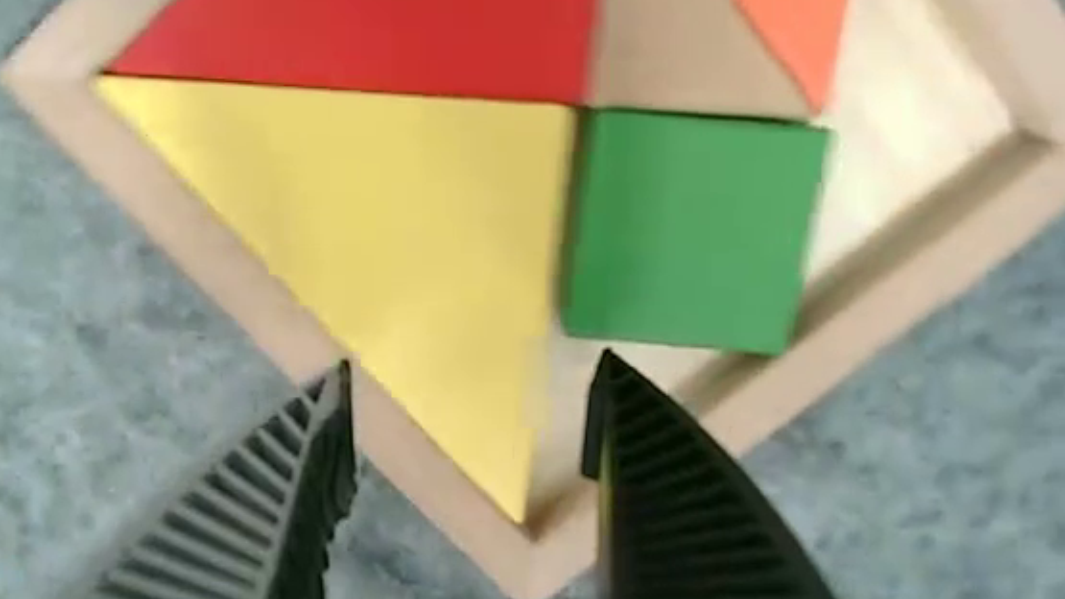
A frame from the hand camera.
Q: Looking from the camera, on which side of the yellow triangle would you fail to find the green square, left or right?
A: left
Q: If the photo is flipped horizontally, on which side of the green square would the yellow triangle appear: left or right?
A: right
